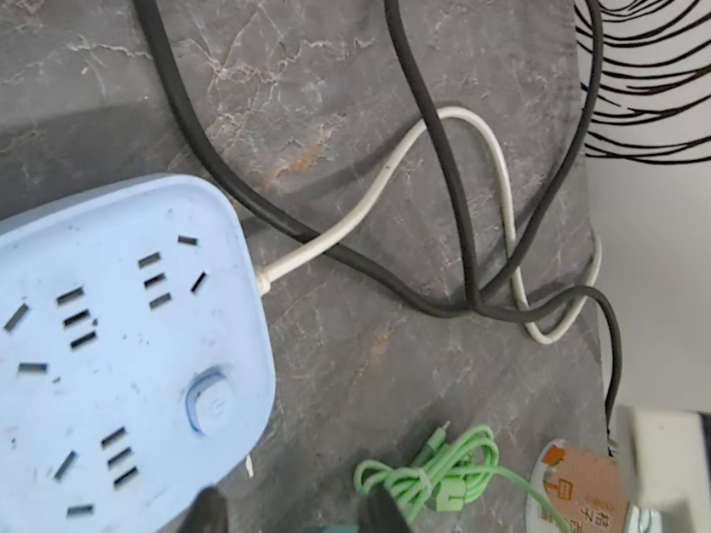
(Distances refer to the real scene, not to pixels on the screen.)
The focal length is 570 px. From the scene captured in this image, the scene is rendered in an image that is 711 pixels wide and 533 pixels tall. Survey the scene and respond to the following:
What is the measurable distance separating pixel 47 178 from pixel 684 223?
0.475 meters

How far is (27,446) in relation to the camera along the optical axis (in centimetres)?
15.0

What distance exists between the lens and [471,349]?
0.359 metres

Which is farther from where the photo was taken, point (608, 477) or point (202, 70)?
point (608, 477)

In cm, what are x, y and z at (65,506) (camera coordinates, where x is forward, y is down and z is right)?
(15.9, 6.1, -8.1)

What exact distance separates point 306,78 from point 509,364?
23.3 centimetres

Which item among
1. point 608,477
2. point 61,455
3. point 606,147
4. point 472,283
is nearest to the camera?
point 61,455

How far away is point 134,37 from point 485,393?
0.932 feet

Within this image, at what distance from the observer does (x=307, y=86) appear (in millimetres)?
247

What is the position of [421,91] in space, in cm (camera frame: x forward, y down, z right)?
(26.1, -7.7, 2.9)

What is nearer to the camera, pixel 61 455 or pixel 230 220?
pixel 61 455

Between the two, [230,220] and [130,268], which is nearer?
[130,268]

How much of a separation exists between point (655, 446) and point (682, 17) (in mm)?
357

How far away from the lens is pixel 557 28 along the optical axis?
40.7cm

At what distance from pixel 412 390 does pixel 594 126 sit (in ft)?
1.012

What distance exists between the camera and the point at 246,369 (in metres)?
0.201

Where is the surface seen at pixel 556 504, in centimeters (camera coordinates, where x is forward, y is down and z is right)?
(40.9, 14.0, 12.6)

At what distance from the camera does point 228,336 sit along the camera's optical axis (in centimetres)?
19.3

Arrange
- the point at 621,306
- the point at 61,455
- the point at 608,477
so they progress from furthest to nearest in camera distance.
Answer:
the point at 621,306 → the point at 608,477 → the point at 61,455

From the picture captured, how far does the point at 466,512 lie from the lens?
1.209ft

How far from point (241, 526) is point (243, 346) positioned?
0.284ft

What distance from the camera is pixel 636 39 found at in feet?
1.524

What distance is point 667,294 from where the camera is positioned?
510mm
